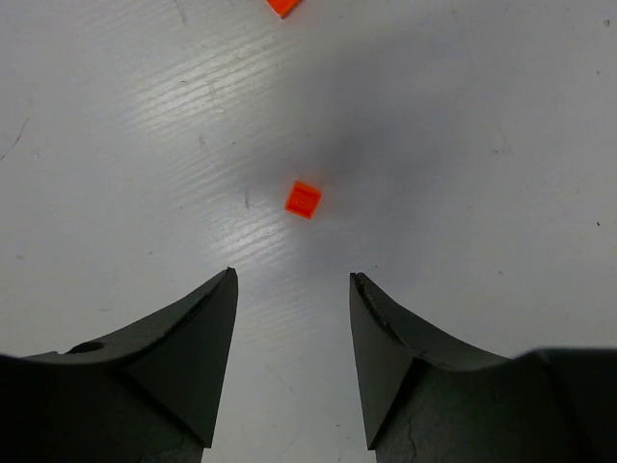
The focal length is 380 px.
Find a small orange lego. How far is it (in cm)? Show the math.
Position in the image: (303, 202)
Opposite edges: (297, 214), (309, 186)
Apparent size = sqrt((309 - 297)**2 + (214 - 186)**2) = 30 px
Actual size ~ 1.7 cm
Depth = focal length * actual size / apparent size = 380 * 1.7 / 30 = 21.5 cm
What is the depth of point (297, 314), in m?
0.244
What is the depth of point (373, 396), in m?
0.099
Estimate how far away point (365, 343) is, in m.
0.111
